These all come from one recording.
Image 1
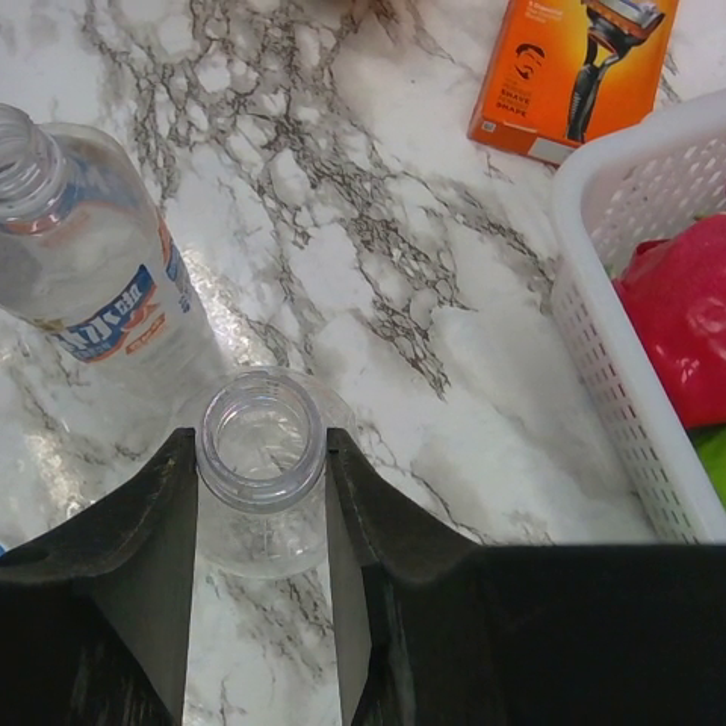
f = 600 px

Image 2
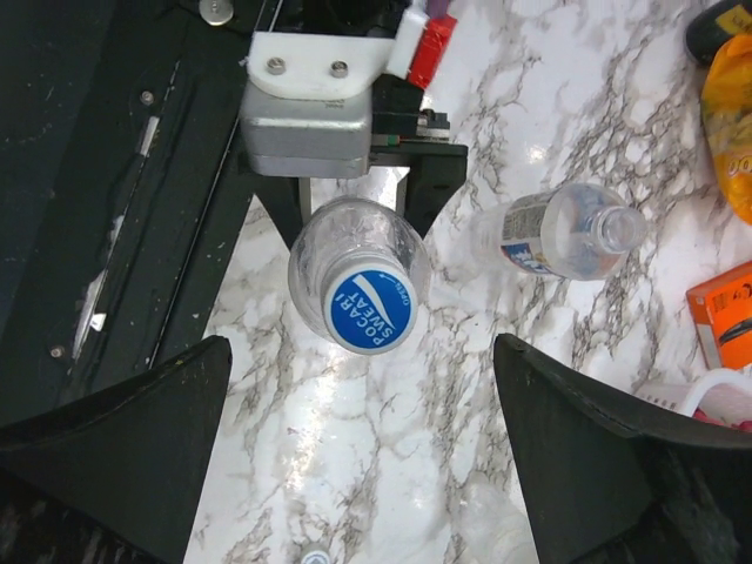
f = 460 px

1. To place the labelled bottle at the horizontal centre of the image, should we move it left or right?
left
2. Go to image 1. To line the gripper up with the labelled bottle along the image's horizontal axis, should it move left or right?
left
